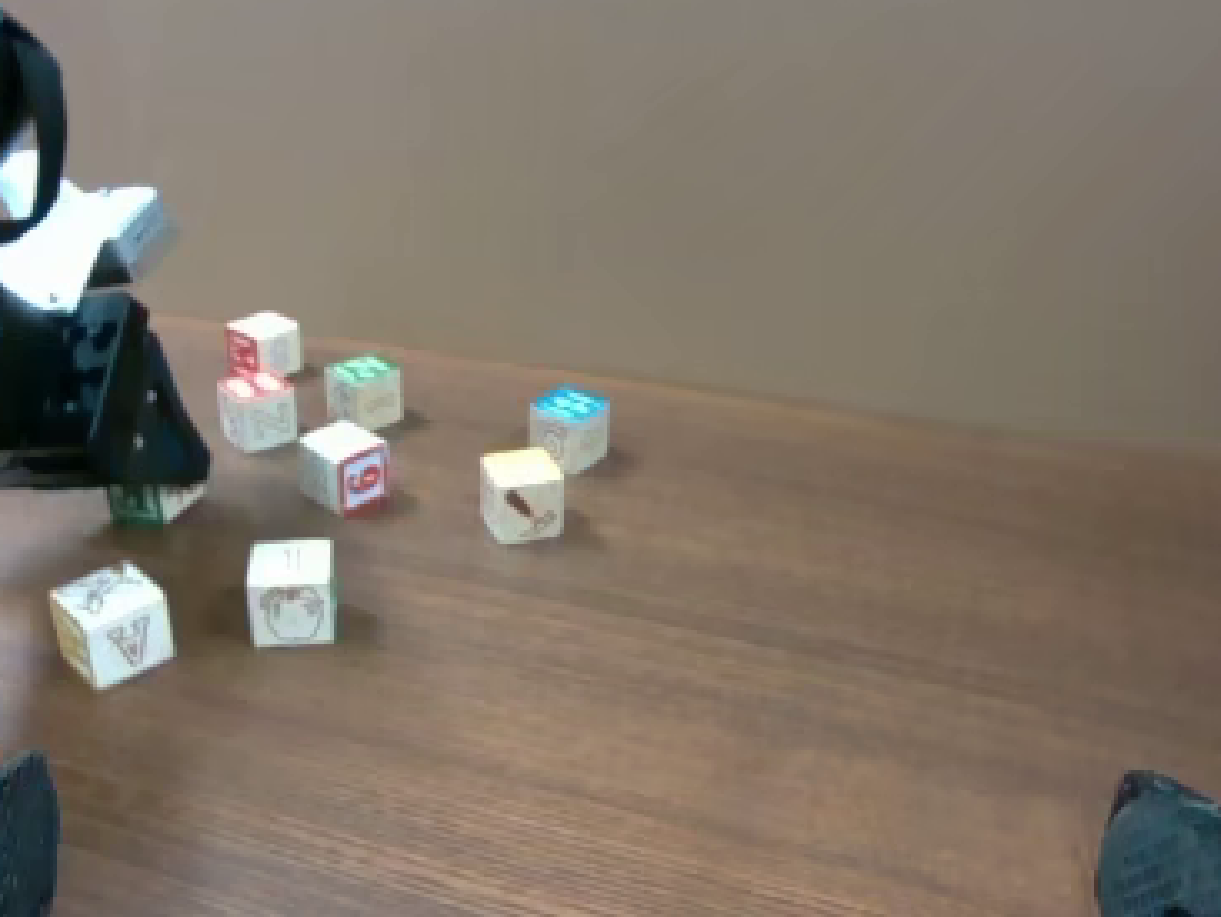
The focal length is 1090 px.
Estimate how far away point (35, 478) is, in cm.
42.1
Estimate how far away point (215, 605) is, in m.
0.431
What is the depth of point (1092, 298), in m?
0.566
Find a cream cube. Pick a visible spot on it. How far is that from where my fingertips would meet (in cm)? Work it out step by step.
Where the fingertips would meet: pixel (578, 823), depth ≈ 9.5 cm
Cream cube: pixel (111, 601), depth ≈ 38.2 cm
Forward = object depth - fingertip depth = 38.2 - 9.5 = 28.7 cm
Right of the fingertips ≈ -16.6 cm
Down from the fingertips ≈ 2.7 cm
Distance = √(forward² + right² + down²) = √(28.7² + (-16.6)² + 2.7²) = 33.3 cm
